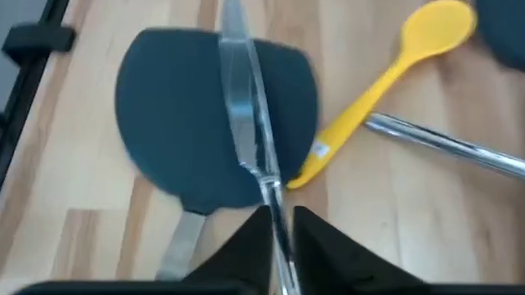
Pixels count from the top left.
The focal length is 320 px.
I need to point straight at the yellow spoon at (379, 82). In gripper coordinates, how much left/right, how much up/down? Right: 3.1 in; up: 1.3 in.
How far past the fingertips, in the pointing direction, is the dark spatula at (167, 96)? 3.8 in.
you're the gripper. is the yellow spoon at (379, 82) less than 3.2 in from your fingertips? No.
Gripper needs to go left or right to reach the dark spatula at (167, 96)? Left.
